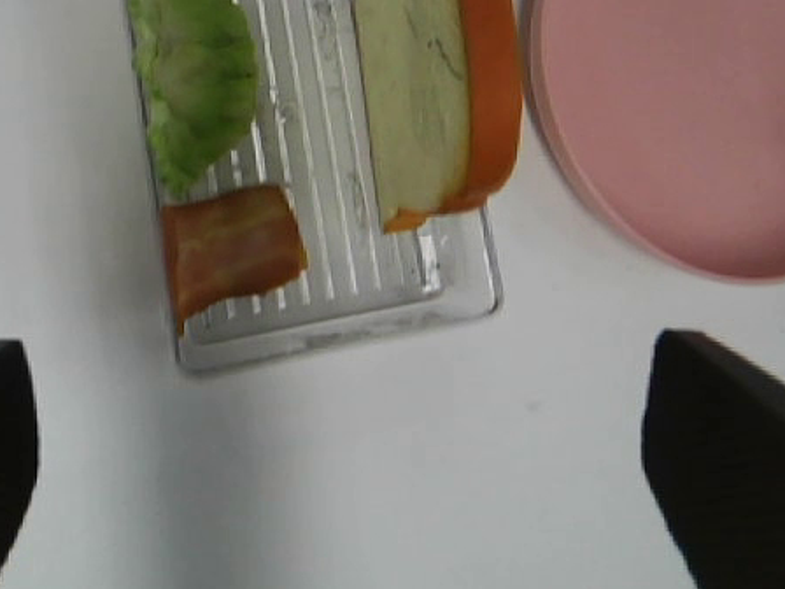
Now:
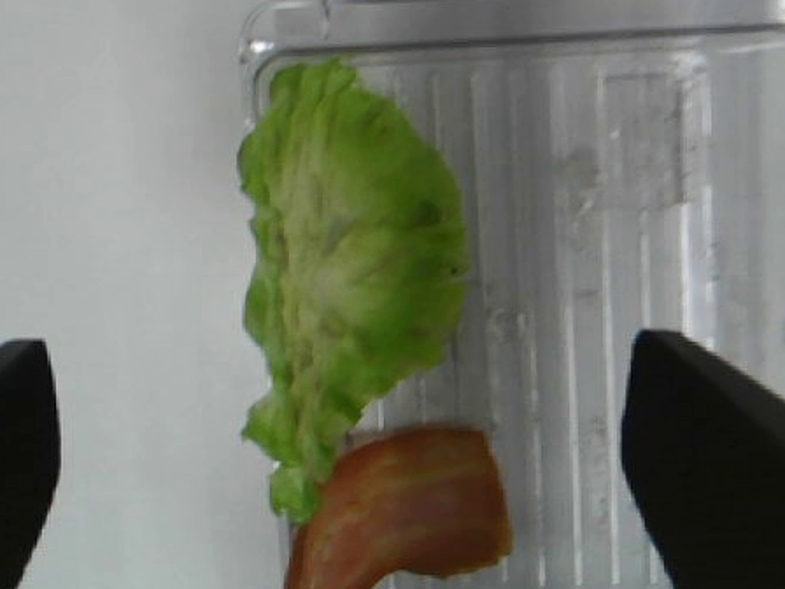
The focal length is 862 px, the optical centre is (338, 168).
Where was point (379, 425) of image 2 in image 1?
[208, 189]
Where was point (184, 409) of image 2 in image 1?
[64, 191]
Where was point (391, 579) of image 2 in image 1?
[227, 305]
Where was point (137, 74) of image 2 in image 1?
out of view
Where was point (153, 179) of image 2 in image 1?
[33, 26]
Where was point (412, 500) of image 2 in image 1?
[237, 238]
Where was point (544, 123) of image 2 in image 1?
out of view
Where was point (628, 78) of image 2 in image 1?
out of view
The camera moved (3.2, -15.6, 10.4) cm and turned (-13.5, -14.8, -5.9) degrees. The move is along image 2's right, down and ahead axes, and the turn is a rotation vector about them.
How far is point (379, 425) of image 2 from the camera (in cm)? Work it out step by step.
Match in image 1: (208, 189)
Lens distortion: small
Corrected for the turn = (208, 189) rotated by (13.5, 14.8, 5.9) degrees = (441, -19)
Shift in y = -19 - 425 = -444 px
Pixels from centre = -19 - 168 = -187 px
Depth = (focal length * move down - pixels from centre * move ahead) / shift = (862 * (-15.6) - (-187) * 10.4) / (-444) = (-13447.2 - (-1944.8)) / (-444) = -11502.4 / (-444) = 25.9 cm
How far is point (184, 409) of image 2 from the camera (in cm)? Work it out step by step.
Match in image 1: (64, 191)
Lens distortion: small
Corrected for the turn = (64, 191) rotated by (13.5, 14.8, 5.9) degrees = (302, -28)
Shift in y = -28 - 409 = -437 px
Pixels from centre = -28 - 168 = -196 px
Depth = (focal length * move down - pixels from centre * move ahead) / shift = (862 * (-15.6) - (-196) * 10.4) / (-437) = (-13447.2 - (-2038.4)) / (-437) = -11408.8 / (-437) = 26.1 cm
